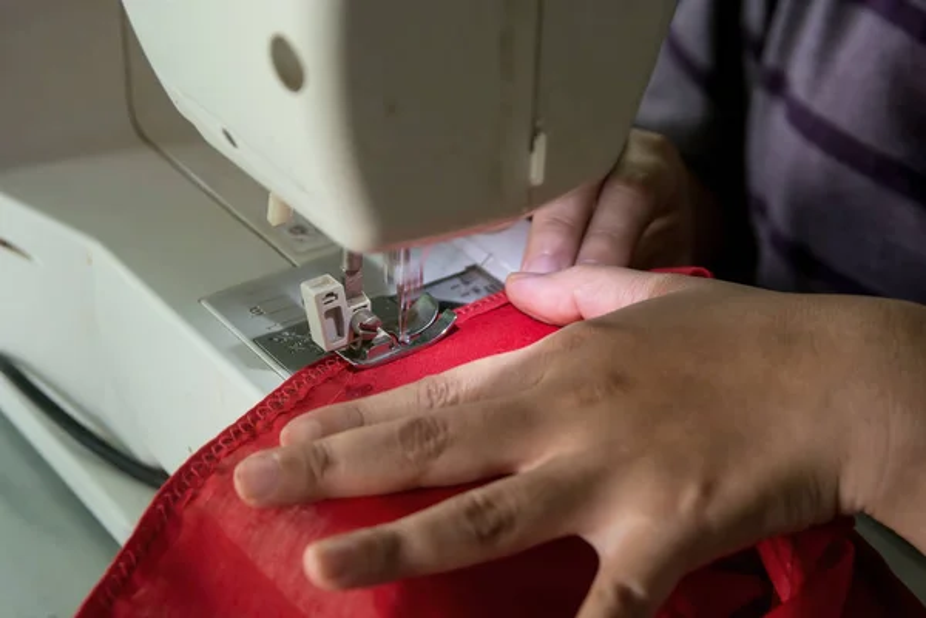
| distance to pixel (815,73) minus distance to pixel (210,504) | 10.6 cm |
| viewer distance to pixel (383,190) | 29.0 cm |
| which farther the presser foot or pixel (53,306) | Pixel (53,306) |
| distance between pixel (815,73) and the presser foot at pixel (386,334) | 15.0 cm |
